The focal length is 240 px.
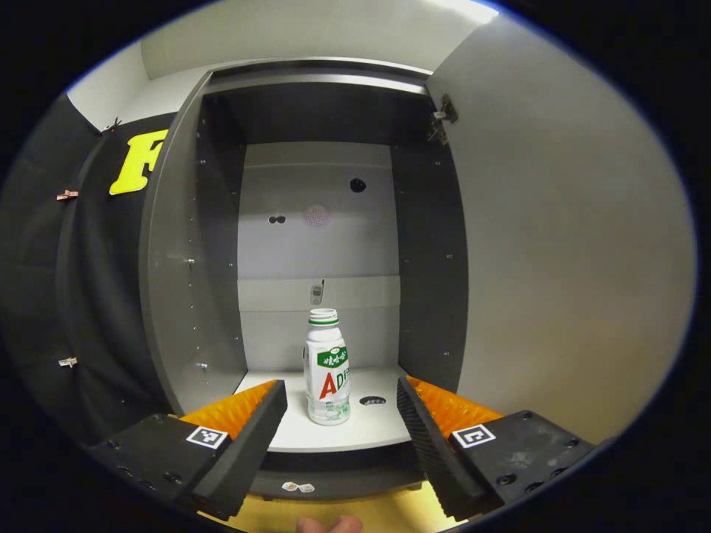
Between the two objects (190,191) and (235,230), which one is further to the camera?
(235,230)

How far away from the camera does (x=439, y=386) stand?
0.329m

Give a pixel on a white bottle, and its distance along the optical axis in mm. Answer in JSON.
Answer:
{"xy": [327, 370], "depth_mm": 287}

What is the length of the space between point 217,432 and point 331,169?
58.0 cm

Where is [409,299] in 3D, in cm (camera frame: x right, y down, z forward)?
(11.5, 7.8, 48.3)

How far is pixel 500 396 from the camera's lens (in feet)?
0.608

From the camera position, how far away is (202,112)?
228mm

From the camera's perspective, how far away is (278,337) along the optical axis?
479 millimetres

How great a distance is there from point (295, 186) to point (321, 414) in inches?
20.44

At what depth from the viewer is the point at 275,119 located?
1.227ft

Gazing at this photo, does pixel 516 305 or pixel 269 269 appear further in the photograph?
pixel 269 269

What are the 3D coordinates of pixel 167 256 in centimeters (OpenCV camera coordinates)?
(-21.2, -1.4, 20.6)

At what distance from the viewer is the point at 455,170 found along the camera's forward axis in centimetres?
28.6

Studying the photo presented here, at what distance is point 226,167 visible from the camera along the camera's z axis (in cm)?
37.7

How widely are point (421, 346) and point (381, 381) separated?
0.434 feet

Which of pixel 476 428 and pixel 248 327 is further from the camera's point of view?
pixel 248 327

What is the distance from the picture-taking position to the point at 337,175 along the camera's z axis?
529 mm

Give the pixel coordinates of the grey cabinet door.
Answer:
[556, 245]

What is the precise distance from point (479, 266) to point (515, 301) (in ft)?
0.240
